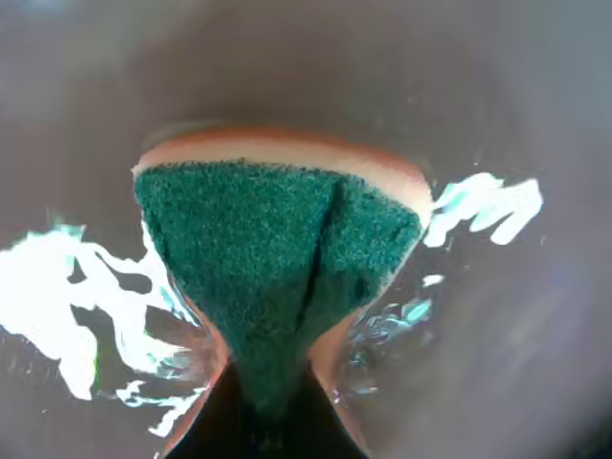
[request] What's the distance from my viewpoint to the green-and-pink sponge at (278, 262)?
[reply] 8 centimeters or so.
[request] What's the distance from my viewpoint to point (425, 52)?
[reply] 9 centimeters or so.
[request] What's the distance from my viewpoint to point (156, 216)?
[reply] 8 centimeters or so.
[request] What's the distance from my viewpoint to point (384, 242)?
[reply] 8 centimeters or so.
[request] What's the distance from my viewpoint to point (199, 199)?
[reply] 8 centimeters or so.
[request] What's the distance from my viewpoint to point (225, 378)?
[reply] 8 centimeters or so.
